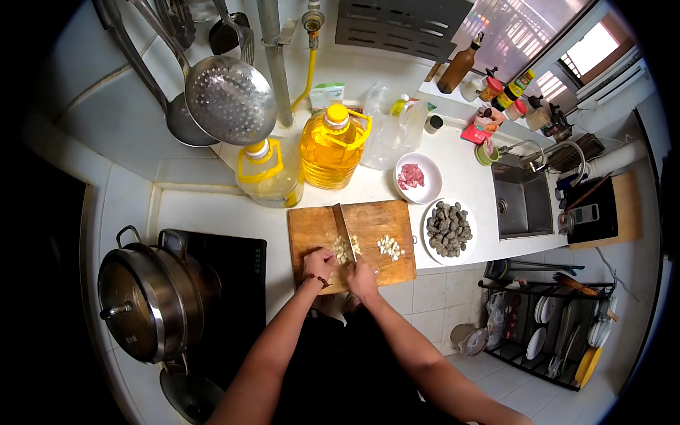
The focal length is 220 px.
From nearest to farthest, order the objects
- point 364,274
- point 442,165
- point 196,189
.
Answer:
1. point 364,274
2. point 196,189
3. point 442,165

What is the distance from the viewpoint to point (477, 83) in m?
0.603

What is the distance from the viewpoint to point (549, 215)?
0.854 m

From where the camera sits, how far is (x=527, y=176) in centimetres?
102.4

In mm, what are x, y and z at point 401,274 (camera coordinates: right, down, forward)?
(184, 219, 678)

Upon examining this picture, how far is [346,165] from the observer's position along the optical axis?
52.3 cm

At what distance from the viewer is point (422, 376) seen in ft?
0.987

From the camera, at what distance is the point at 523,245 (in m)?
0.777

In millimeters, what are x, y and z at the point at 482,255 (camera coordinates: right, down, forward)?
(548, 189, 731)

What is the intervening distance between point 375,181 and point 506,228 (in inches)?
36.04

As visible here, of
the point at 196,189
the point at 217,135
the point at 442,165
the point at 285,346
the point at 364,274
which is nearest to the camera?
the point at 217,135

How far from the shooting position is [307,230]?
0.663 meters

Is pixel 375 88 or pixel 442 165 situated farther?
pixel 442 165

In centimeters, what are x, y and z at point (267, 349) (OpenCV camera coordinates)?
(-14.1, 25.6, 31.3)

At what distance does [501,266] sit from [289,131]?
183.5 cm

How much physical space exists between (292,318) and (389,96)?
745mm

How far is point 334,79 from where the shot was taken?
61.9 centimetres

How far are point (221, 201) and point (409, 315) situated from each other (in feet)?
4.765

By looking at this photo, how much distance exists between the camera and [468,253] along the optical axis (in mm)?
718

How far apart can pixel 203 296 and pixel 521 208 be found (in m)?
1.620

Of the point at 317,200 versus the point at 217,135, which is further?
the point at 317,200

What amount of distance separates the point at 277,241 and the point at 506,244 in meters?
0.930
